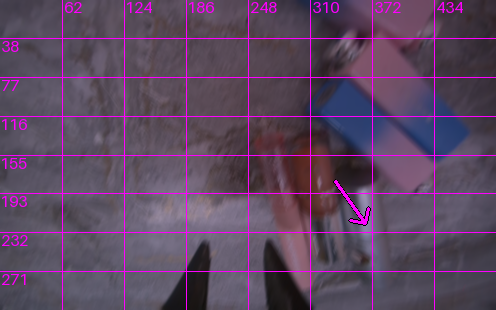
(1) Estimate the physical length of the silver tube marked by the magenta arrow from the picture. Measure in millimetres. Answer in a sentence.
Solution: It measures roughly 79 mm.
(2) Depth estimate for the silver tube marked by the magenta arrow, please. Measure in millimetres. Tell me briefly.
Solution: Roughly 105 mm from the viewpoint.
